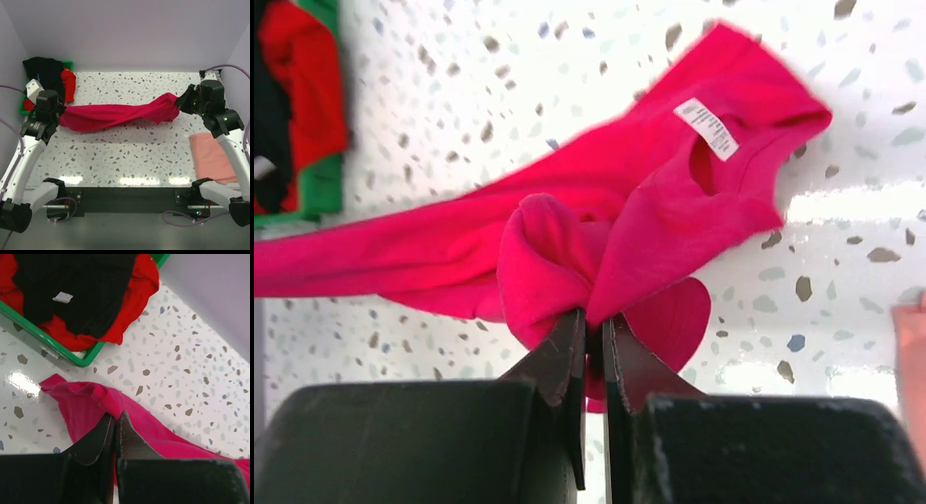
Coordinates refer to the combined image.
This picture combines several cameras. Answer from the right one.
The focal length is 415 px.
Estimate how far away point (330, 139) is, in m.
0.543
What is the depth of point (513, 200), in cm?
42.9
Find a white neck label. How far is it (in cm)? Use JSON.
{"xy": [706, 126], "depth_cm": 31.0}
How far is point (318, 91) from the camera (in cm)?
53.7
